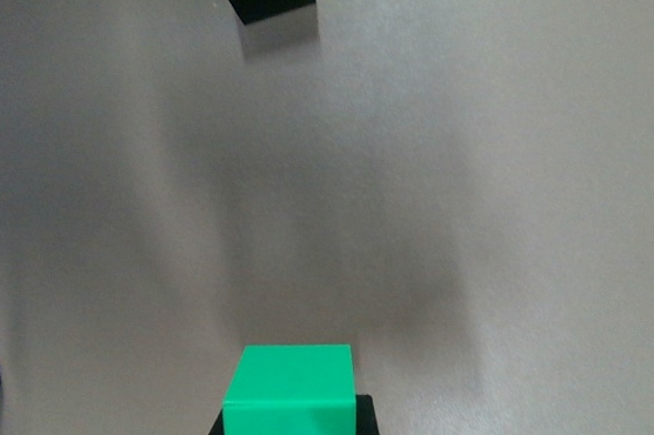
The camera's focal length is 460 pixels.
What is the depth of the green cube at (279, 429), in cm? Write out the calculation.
Physical size ~ 3.4 cm
Opposite edges: (225, 430), (355, 428)
Apparent size = sqrt((355 - 225)**2 + (430 - 428)**2) = 130 px
Depth = focal length * physical size / apparent size = 460 * 3.4 / 130 = 12.0 cm
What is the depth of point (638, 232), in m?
0.175
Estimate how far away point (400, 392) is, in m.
0.188
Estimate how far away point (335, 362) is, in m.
0.140
